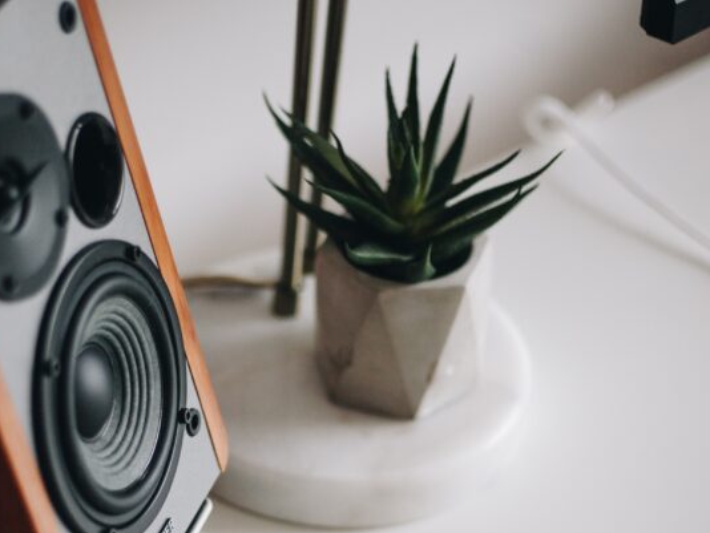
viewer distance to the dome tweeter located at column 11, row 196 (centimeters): 54
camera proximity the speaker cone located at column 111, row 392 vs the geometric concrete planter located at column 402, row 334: speaker cone
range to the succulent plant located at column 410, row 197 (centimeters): 72
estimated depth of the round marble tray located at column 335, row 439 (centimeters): 76
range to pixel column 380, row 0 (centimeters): 94
